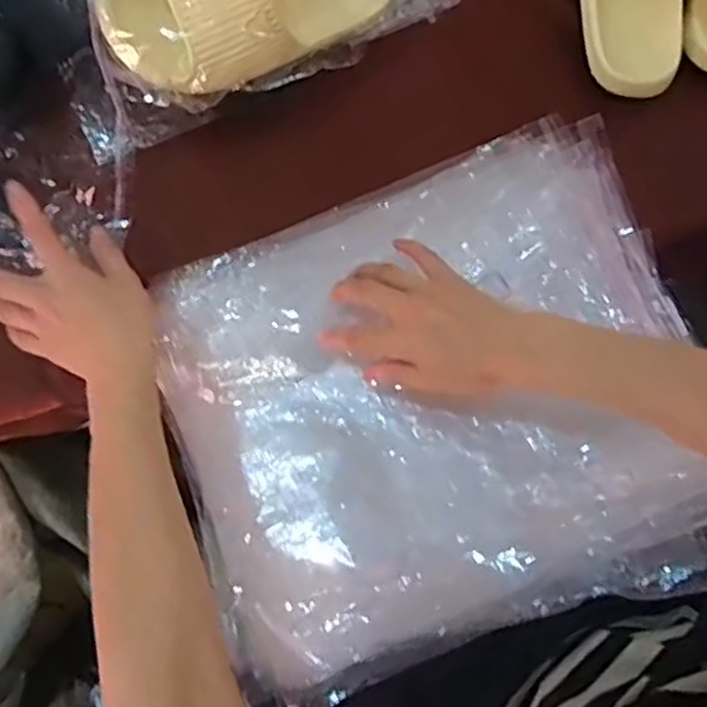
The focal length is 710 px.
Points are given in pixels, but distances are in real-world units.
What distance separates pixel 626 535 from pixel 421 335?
201mm

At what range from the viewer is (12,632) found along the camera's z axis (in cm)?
75.9

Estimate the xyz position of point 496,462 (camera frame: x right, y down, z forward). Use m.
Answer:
(0.109, 0.082, 0.548)

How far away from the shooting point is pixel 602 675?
47.3cm

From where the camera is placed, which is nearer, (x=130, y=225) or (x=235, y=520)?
(x=235, y=520)

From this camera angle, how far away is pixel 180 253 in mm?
607

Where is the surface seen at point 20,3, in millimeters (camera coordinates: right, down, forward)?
(-272, -285, 554)

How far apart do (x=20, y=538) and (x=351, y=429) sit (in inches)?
16.00

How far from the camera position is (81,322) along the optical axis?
0.45 m

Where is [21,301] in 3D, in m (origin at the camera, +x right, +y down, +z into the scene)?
(-0.233, -0.037, 0.489)

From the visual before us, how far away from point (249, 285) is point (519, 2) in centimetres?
37.8

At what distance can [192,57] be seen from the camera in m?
0.52

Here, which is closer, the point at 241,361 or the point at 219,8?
the point at 219,8

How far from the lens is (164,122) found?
23.88 inches

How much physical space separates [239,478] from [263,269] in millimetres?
168

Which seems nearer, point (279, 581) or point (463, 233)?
point (279, 581)

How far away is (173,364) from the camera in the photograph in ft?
1.85

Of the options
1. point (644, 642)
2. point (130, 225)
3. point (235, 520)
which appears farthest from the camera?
point (130, 225)

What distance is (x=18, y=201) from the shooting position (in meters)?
0.49

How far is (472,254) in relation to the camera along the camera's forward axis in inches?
23.03

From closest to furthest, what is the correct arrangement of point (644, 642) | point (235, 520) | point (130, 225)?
point (644, 642) → point (235, 520) → point (130, 225)

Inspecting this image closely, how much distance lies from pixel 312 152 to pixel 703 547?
0.42 m

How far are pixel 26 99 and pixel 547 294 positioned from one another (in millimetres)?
466
